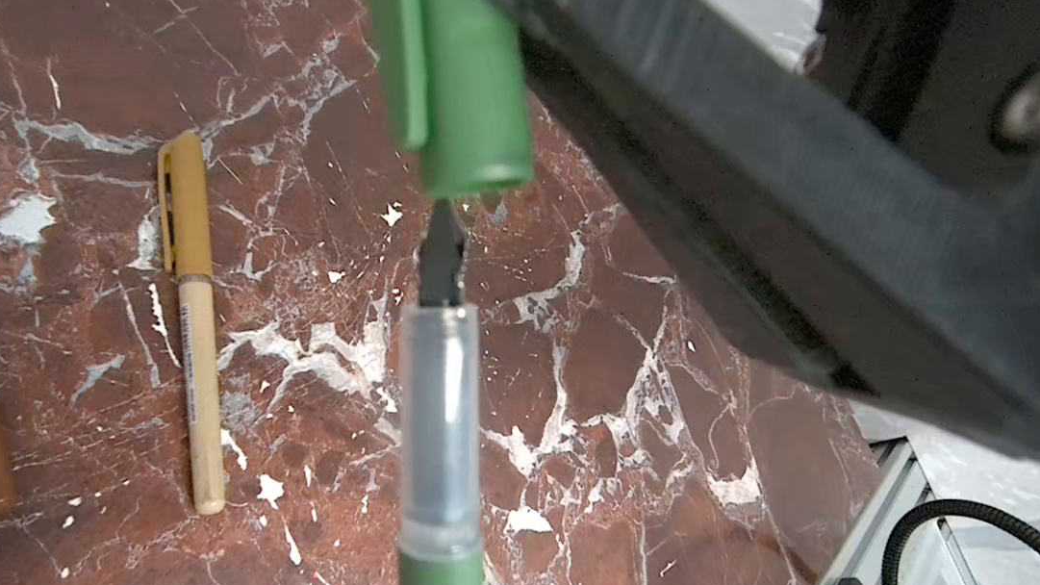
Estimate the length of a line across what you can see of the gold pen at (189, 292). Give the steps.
Real size: about 13.8 cm
Endpoints: (177, 137), (208, 514)
Size in the image = sqrt((208 - 177)^2 + (514 - 137)^2) = 378 px
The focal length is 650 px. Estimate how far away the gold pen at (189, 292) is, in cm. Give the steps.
Depth = focal length * real size / size in the image = 650 * 13.8 / 378 = 23.7 cm
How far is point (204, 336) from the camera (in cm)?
24.1
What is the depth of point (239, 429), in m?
0.250
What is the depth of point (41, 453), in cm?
21.0
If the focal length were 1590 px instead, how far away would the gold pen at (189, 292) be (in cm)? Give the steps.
Depth = focal length * real size / size in the image = 1590 * 13.8 / 378 = 58.0 cm
